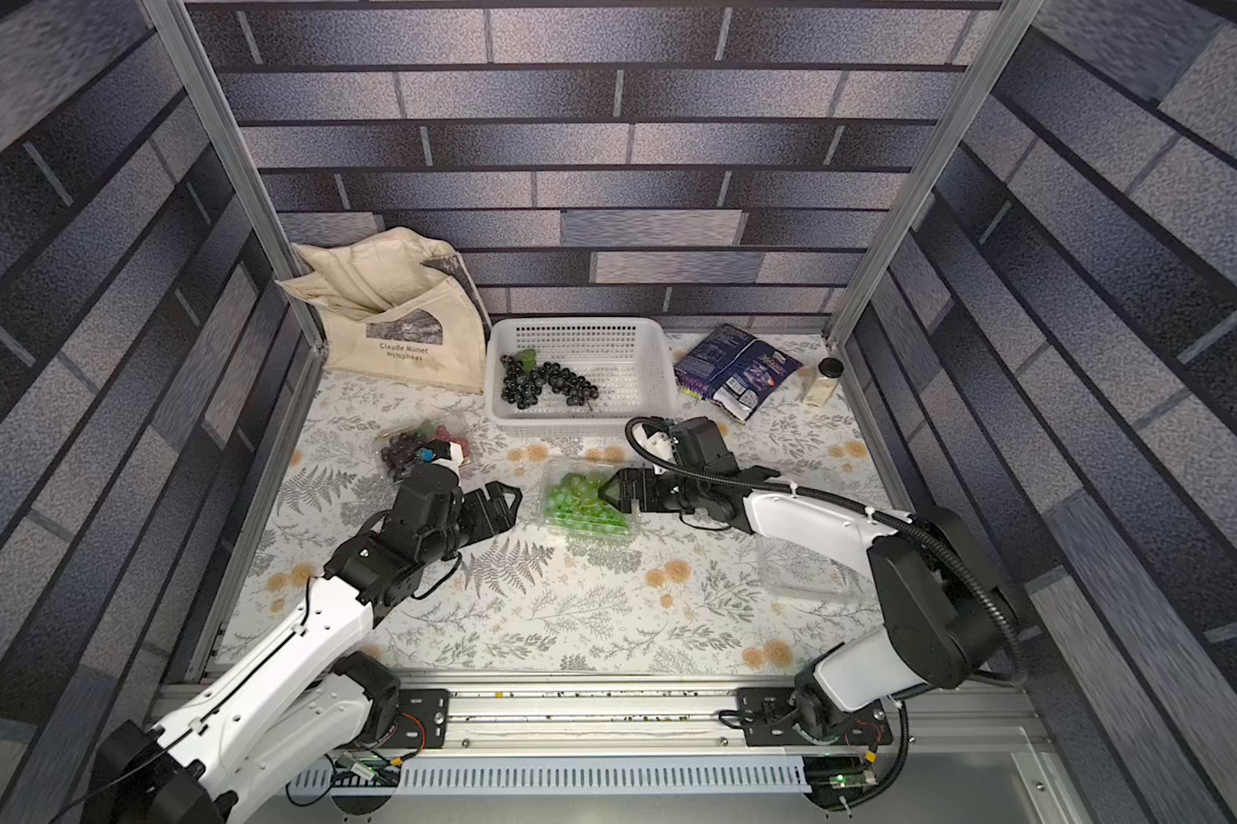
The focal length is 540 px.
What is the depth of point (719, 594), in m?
0.867
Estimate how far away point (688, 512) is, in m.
0.789
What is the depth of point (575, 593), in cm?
86.9
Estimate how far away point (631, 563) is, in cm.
90.2
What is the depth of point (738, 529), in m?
0.672
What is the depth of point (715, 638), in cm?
82.8
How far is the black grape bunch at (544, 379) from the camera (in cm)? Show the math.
Opposite edges: (501, 379), (586, 379)
Physical size: about 17.8 cm
Size in the image = 586 - 501 = 85 px
Distance from the camera = focal length * physical size / size in the image = 540 * 17.8 / 85 = 113.1 cm
